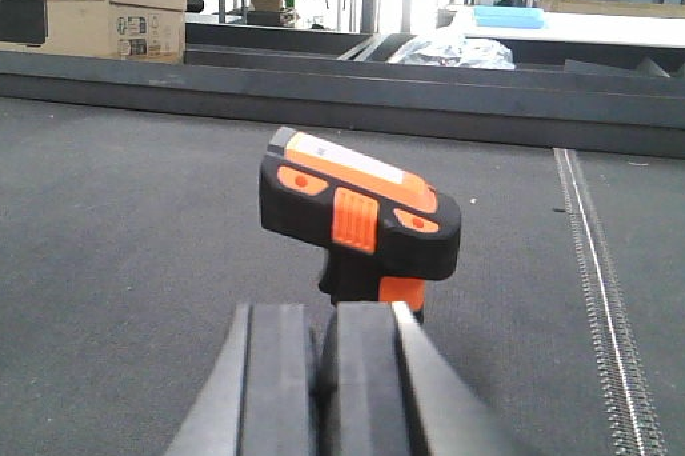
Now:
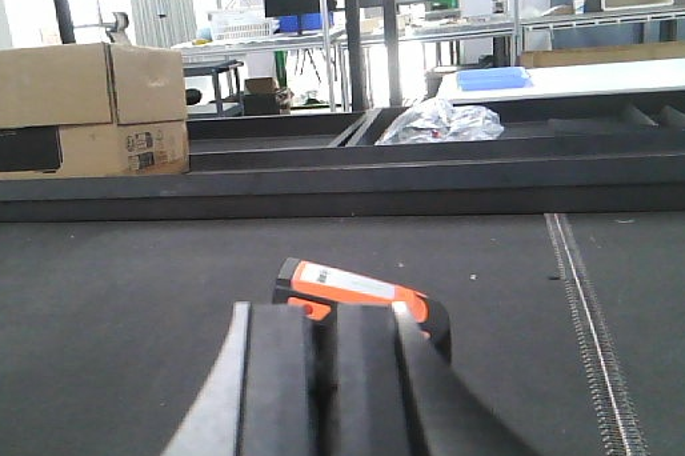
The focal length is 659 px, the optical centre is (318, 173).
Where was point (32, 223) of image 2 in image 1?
[11, 99]
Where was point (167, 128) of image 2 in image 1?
[163, 17]
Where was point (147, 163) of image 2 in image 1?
[138, 50]
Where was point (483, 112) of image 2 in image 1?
[496, 47]
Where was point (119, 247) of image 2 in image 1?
[100, 132]
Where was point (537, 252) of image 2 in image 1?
[543, 184]
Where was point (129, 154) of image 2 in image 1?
[120, 37]
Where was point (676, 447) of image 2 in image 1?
[679, 390]
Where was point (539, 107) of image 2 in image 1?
[553, 50]
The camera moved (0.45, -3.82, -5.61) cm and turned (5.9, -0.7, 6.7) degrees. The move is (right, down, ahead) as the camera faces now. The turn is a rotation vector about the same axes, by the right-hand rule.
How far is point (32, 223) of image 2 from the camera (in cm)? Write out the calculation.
In image 1: (11, 99)
Lens distortion: small
Corrected for the turn = (11, 99) rotated by (-5.9, 0.7, -6.7) degrees = (19, 203)
Parallax in y = 203 − 223 = -20 px
Pixels from centre = 203 − 173 = 30 px
Depth = (focal length × move down − pixels from centre × move ahead) ÷ parallax = (659 × (-3.82) − 30 × (-5.61)) ÷ (-20) = (-2517.38 − (-168.3)) ÷ (-20) = -2349.08 ÷ (-20) = 117.5 cm
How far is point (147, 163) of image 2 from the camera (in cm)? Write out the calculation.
In image 1: (138, 50)
Lens distortion: small
Corrected for the turn = (138, 50) rotated by (-5.9, 0.7, -6.7) degrees = (140, 140)
Parallax in y = 140 − 163 = -23 px
Pixels from centre = 140 − 173 = -33 px
Depth = (focal length × move down − pixels from centre × move ahead) ÷ parallax = (659 × (-3.82) − (-33) × (-5.61)) ÷ (-23) = (-2517.38 − 185.13) ÷ (-23) = -2702.51 ÷ (-23) = 117.5 cm
